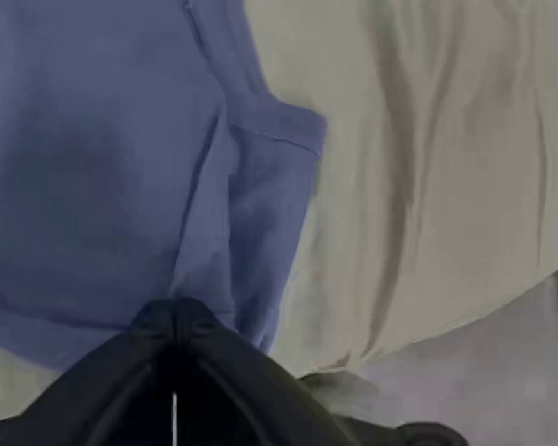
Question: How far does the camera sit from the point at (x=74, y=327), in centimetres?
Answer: Around 14.0 centimetres.

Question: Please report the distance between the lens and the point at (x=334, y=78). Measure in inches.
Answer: 6.9 inches from the camera.

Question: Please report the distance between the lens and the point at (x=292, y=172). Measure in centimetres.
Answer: Approximately 15.8 centimetres.

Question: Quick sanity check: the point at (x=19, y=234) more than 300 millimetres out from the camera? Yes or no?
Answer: No

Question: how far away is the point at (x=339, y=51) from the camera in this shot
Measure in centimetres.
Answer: Around 18.2 centimetres.

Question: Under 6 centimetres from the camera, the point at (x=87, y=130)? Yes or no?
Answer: No

